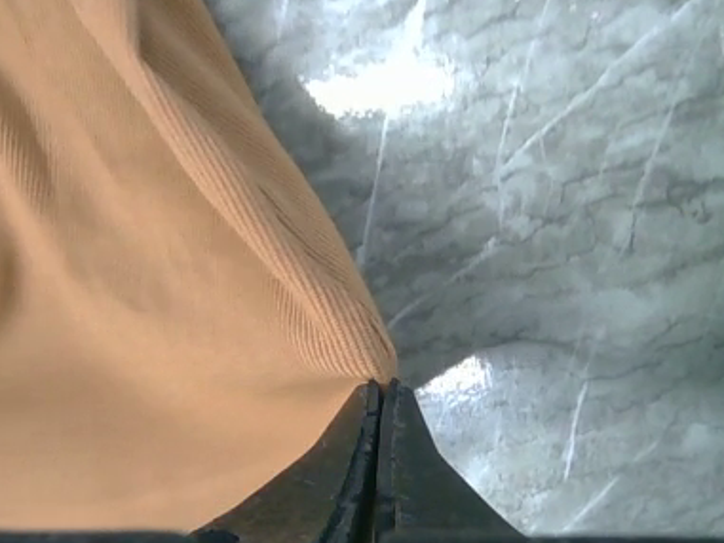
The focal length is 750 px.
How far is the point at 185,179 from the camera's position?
21.1cm

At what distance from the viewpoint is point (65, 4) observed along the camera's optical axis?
22.5cm

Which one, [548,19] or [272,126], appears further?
[272,126]

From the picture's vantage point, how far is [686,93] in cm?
19.6

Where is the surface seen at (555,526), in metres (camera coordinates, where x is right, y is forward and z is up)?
(0.060, 0.225, -0.079)

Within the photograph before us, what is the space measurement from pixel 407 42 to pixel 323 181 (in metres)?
0.048

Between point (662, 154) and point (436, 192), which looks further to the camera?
point (436, 192)

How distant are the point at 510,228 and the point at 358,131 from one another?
2.12 inches

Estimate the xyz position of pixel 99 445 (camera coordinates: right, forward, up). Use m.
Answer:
(-0.082, 0.237, -0.055)

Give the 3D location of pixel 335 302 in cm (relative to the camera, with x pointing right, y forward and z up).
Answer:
(-0.6, 16.5, -0.7)

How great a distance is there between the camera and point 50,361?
0.240 meters

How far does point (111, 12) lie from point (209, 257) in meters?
0.069

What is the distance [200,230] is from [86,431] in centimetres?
8.1

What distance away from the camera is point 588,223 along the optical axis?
0.686 ft

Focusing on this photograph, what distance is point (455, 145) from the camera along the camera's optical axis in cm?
21.8

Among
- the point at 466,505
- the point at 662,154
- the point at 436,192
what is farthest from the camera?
the point at 436,192

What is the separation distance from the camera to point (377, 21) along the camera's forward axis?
0.219 meters

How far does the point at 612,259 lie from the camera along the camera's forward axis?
0.208 m

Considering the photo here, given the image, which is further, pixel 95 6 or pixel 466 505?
pixel 95 6

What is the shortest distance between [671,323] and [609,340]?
0.059ft

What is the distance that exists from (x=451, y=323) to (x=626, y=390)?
0.055 m

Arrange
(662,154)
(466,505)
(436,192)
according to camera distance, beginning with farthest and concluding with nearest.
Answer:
(436,192), (662,154), (466,505)

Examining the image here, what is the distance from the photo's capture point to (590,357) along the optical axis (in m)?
0.214
